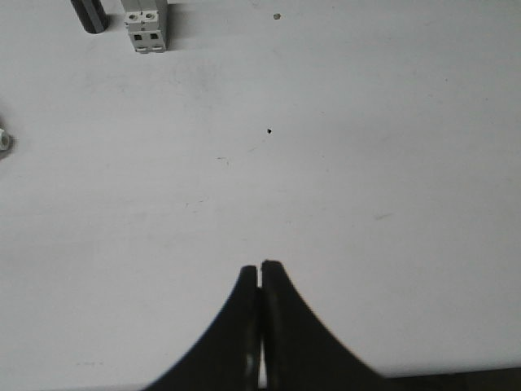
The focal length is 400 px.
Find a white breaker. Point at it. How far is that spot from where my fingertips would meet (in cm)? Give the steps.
Where the fingertips would meet: pixel (268, 296), depth ≈ 11.7 cm
White breaker: pixel (145, 15), depth ≈ 42.8 cm
Forward = object depth - fingertip depth = 42.8 - 11.7 = 31.1 cm
Right of the fingertips ≈ -12.2 cm
Down from the fingertips ≈ -21.2 cm
Distance = √(forward² + right² + down²) = √(31.1² + (-12.2)² + (-21.2)²) = 39.6 cm
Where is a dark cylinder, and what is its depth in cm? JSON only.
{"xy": [93, 16], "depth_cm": 45.8}
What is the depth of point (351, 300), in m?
0.33
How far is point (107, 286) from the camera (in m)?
0.34
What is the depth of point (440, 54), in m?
0.46
